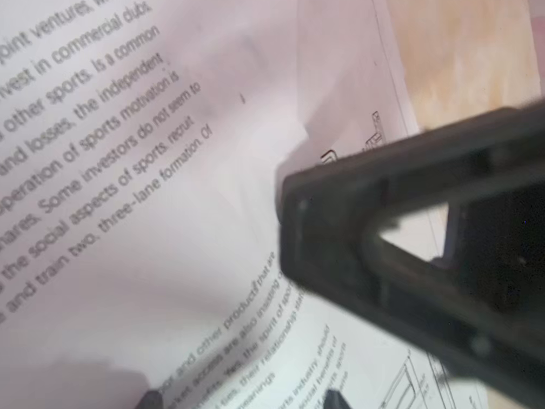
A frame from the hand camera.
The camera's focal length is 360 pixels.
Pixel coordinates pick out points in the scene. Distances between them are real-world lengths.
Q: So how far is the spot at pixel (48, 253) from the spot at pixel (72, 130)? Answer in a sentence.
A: That's roughly 0.026 metres.
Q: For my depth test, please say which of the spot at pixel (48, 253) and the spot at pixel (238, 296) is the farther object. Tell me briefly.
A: The spot at pixel (238, 296).
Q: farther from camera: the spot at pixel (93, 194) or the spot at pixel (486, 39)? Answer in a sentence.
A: I think the spot at pixel (486, 39).
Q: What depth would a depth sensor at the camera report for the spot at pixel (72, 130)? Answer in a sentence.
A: It's roughly 0.078 metres from the lens.
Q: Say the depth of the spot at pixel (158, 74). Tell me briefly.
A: 0.091 metres, roughly.
